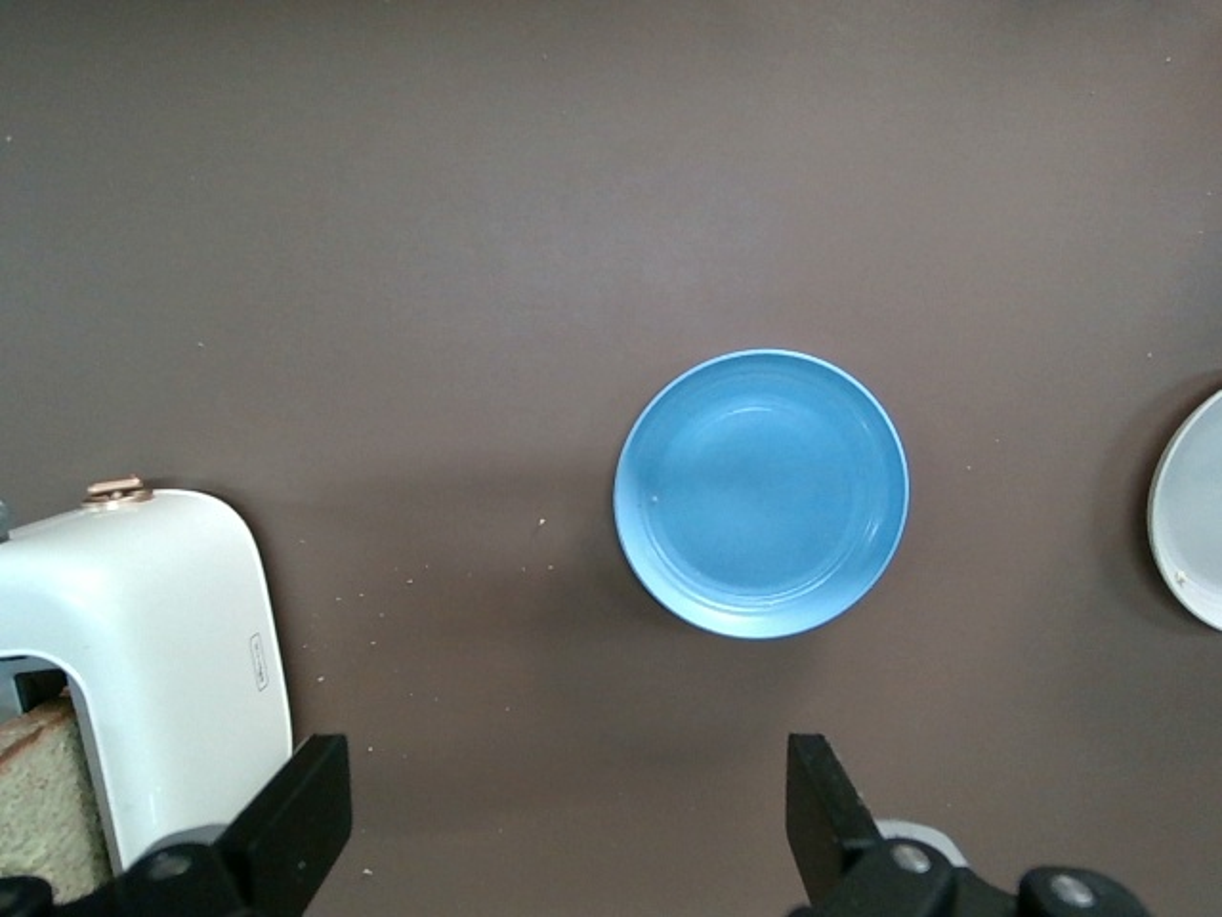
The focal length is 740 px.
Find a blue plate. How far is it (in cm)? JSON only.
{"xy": [762, 493], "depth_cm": 51.5}
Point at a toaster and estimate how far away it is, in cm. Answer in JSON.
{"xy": [155, 640], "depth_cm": 38.4}
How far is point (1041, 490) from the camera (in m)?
0.52
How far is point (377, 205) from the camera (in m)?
0.48
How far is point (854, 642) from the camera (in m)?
0.54
